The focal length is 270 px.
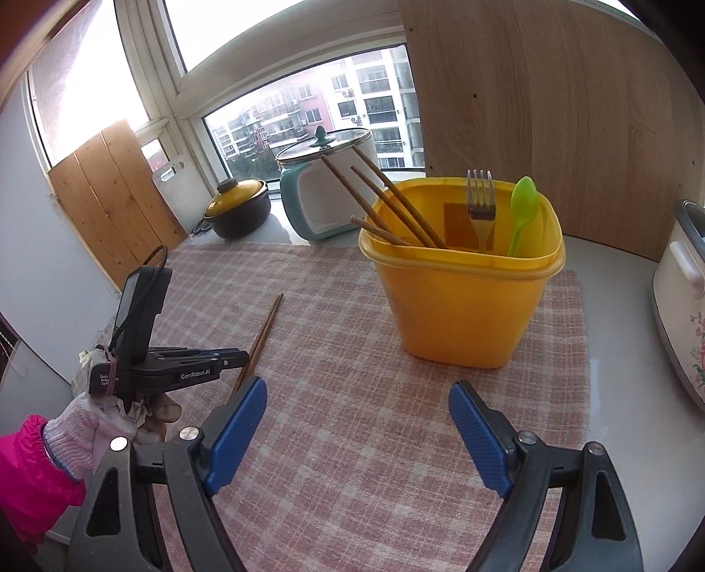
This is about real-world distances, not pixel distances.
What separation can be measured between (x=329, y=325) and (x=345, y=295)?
0.161 feet

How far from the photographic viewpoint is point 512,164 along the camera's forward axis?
0.315 m

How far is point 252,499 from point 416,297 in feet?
0.777

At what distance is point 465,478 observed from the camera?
0.574ft

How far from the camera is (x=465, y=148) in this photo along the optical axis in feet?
1.105

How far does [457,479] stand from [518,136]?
0.431 meters

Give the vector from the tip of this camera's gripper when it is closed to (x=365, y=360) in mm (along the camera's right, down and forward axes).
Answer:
(11, 20, 149)

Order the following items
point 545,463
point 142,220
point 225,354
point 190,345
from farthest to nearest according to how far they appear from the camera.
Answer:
point 142,220 > point 190,345 > point 225,354 > point 545,463

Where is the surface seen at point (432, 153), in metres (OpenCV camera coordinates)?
(0.125, -0.243, 0.369)

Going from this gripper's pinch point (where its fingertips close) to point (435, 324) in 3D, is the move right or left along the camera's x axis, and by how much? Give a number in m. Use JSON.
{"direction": "right", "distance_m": 0.062}

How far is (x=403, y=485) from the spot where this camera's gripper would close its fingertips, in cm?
13.0

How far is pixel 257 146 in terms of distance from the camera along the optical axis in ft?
2.087

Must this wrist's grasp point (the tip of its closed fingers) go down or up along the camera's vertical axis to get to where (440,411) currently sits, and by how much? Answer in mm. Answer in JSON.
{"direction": "down", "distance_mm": 58}

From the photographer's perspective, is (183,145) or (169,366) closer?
(169,366)

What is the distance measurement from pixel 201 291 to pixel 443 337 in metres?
0.435

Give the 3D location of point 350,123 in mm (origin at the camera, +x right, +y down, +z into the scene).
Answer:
(-8, -408, 504)

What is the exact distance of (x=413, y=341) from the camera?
0.243 meters

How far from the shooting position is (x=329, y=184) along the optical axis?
384 mm

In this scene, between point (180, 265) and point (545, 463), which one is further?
point (180, 265)

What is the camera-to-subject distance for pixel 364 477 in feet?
0.647

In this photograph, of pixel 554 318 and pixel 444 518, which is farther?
pixel 554 318

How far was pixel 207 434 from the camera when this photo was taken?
0.071 meters

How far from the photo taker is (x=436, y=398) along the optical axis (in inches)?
9.09

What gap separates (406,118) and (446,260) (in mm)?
473

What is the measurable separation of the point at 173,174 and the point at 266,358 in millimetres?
691

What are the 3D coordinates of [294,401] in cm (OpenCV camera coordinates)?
(-6.2, 9.9, 26.4)

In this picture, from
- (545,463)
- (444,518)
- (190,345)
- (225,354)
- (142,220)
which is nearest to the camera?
(545,463)
